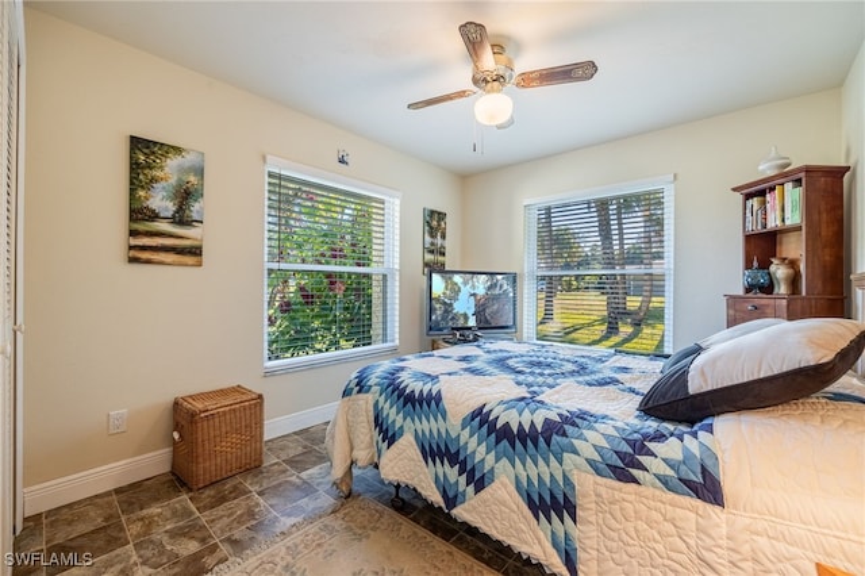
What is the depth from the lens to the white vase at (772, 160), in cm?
237.9
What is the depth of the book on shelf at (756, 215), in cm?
251.2
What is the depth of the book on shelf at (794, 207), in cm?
224.6
